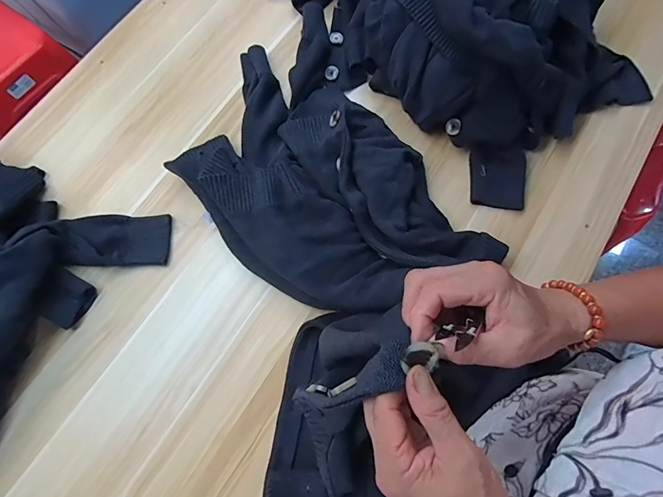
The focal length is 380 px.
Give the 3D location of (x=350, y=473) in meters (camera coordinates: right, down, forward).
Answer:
(0.020, 0.249, 0.419)

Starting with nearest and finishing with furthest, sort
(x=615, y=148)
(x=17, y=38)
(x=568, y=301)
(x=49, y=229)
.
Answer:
(x=568, y=301)
(x=49, y=229)
(x=615, y=148)
(x=17, y=38)

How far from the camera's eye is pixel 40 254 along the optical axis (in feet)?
1.88

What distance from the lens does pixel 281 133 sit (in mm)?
656

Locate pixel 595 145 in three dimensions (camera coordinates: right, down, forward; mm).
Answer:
(468, -182, 662)

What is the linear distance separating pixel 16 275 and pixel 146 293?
172 millimetres

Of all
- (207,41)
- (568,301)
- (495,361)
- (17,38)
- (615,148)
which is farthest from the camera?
(17,38)

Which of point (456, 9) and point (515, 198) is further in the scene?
point (515, 198)

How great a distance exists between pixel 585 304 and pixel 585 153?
496 mm

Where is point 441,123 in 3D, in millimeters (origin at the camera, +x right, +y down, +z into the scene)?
(182, -209, 623)

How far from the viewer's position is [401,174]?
1.935 ft

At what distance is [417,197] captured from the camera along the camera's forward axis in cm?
59.8

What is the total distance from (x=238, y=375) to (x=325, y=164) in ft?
1.17

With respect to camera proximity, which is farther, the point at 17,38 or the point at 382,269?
the point at 17,38

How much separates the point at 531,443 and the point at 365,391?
203 mm

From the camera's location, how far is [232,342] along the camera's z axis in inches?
23.33

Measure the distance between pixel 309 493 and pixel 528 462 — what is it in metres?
0.28

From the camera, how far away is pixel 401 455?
0.24 metres

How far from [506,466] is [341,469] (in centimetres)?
17.0

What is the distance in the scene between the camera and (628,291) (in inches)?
11.78

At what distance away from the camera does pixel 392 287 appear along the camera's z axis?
53.5cm

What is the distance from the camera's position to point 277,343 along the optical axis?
592 mm
